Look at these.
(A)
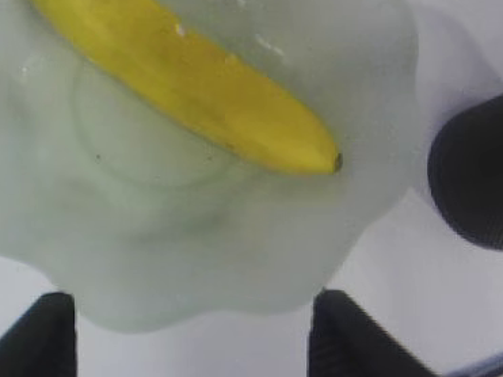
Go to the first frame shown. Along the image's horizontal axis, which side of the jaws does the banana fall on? Left
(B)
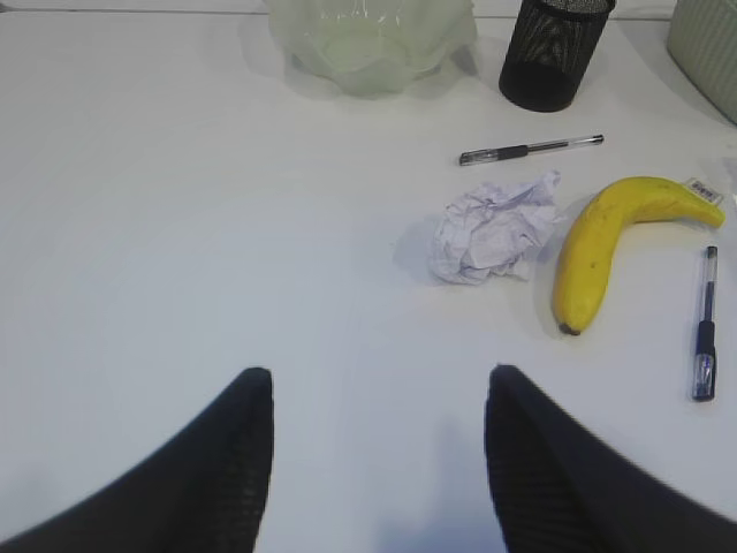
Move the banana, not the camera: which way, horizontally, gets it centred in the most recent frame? Left
